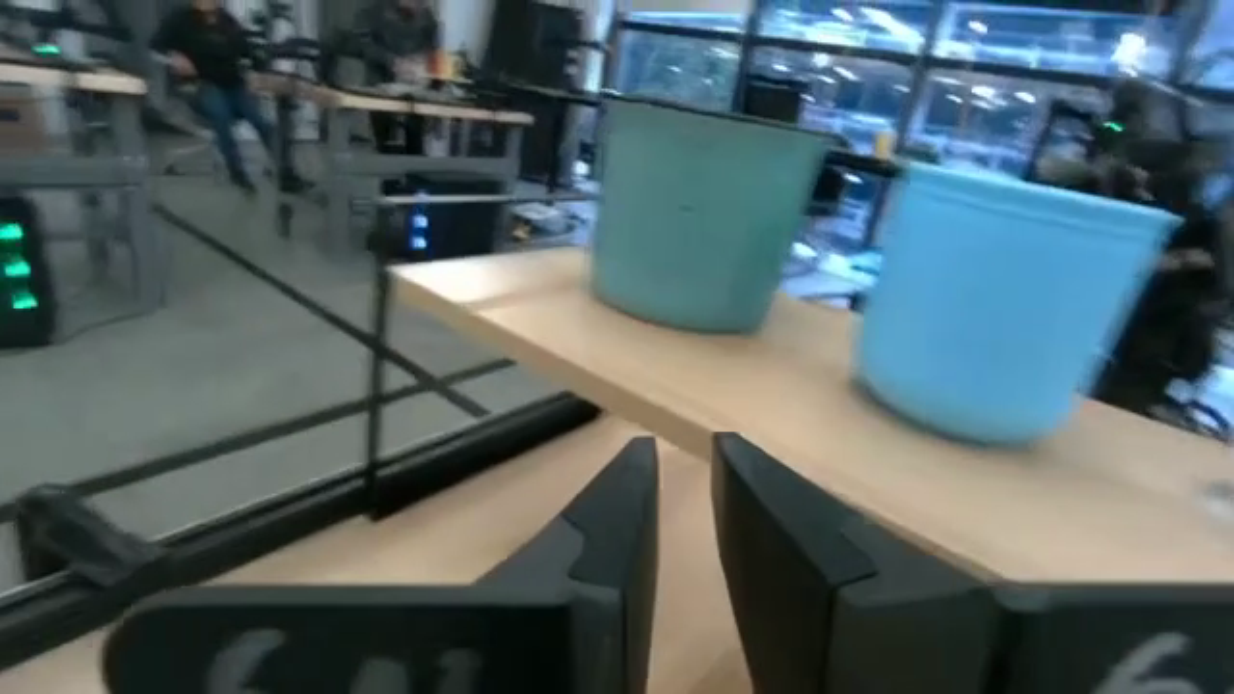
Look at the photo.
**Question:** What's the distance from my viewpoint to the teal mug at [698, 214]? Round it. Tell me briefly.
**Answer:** The estimated depth of the teal mug at [698, 214] from the camera is 27 cm.

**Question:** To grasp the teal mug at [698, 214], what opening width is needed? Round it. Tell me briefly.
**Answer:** The physical width of the teal mug at [698, 214] comes out to 9 cm.

